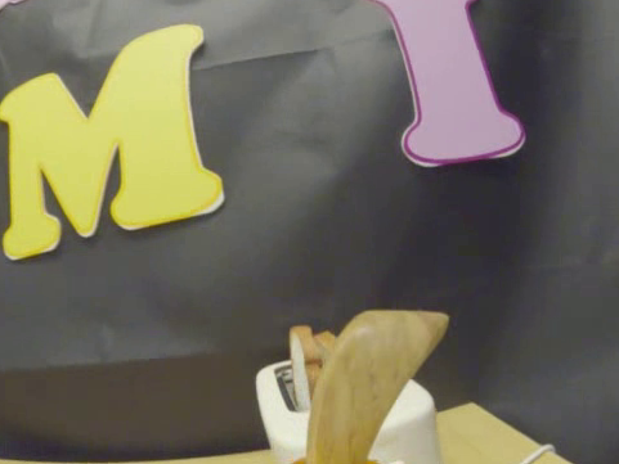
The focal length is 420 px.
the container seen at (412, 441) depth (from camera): 234 mm.
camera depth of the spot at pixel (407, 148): 451 mm.
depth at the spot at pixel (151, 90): 499 mm.
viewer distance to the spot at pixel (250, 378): 468 mm.
